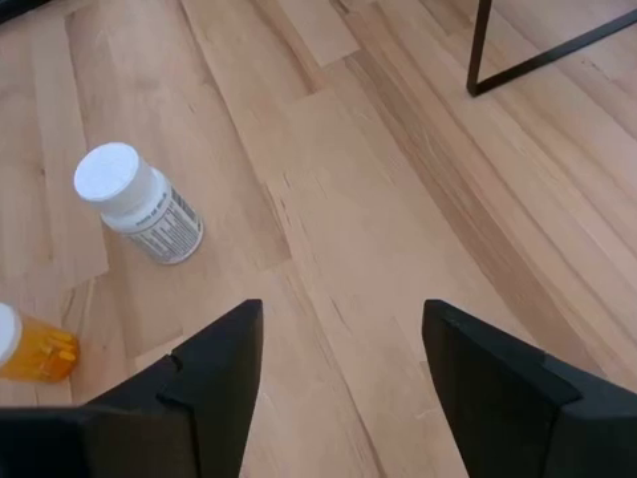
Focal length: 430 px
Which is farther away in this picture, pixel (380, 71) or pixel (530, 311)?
Pixel (380, 71).
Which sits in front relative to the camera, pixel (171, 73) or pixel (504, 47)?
Pixel (504, 47).
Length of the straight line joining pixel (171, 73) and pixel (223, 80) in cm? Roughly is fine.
About 6 cm.
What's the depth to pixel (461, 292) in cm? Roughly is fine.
About 29 cm.
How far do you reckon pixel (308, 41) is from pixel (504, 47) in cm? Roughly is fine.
About 18 cm.
